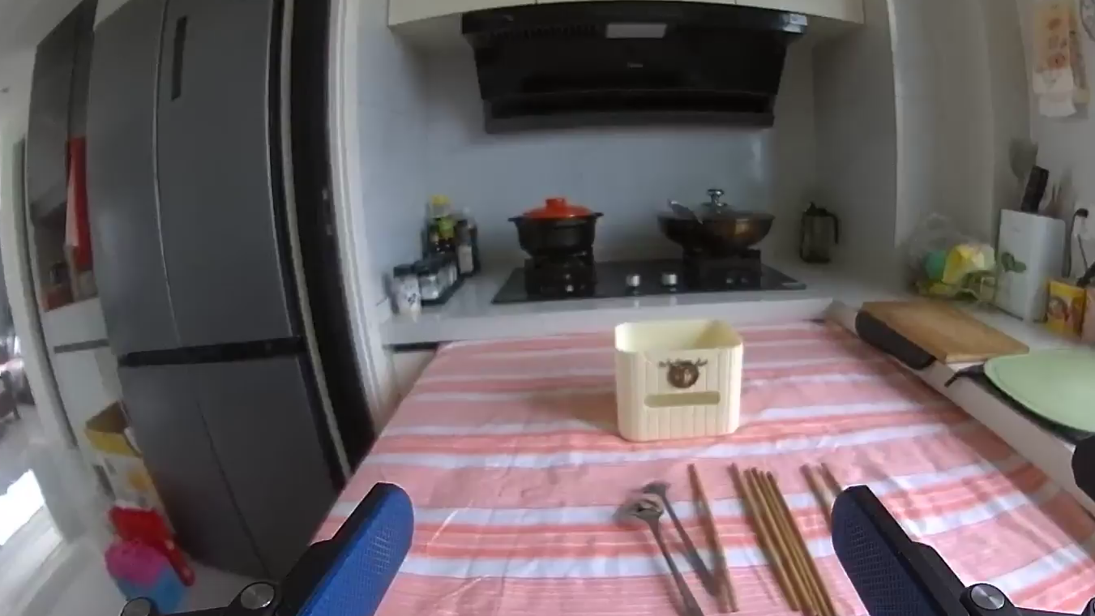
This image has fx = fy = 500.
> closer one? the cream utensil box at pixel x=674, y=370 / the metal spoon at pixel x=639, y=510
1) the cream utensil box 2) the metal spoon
2
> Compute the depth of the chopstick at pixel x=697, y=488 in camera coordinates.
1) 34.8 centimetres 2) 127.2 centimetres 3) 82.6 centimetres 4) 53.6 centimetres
4
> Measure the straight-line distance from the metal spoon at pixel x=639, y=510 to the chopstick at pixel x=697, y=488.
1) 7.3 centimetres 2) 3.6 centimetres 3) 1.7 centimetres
1
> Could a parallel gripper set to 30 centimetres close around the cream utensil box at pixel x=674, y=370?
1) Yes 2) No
1
